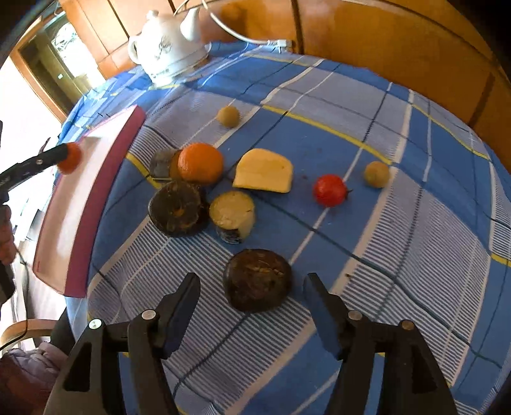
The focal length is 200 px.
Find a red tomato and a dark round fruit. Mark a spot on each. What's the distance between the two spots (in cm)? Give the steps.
Red tomato: at (330, 190), depth ≈ 13.9 cm
Dark round fruit: at (256, 287), depth ≈ 11.6 cm
Gap across the image ≈ 8.5 cm
Depth gap = 13.9 - 11.6 = 2.3 cm
Straight-line distance = √(gap across the image² + depth gap²) = √(8.5² + 2.3²) = 8.8 cm
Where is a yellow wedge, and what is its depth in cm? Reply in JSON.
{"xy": [263, 170], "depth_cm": 14.9}
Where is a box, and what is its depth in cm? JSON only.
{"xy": [105, 172], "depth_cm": 19.6}
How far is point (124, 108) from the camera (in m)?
0.33
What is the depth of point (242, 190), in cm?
17.0
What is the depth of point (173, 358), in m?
0.12
